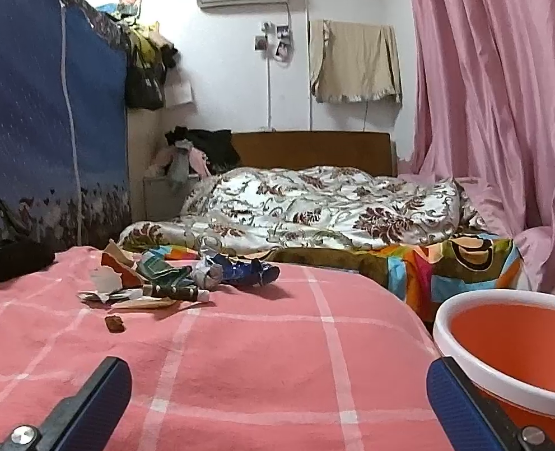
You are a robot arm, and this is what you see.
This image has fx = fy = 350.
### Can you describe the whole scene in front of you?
I'm looking across a surface covered with a pink checked cloth, with a small pile of crumpled litter on it and a round container to the right. Behind it is a bed with floral bedding and a wooden headboard against a white wall. Pink curtains hang on the right and a dark blue patterned hanging is on the left.

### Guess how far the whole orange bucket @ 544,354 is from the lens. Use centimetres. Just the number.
34.4

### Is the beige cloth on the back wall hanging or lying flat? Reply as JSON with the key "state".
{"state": "hanging"}

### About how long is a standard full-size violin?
A full-size violin is about 60 centimetres long.

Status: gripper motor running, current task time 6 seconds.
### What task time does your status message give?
6 seconds

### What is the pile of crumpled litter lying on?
The pink checked cloth

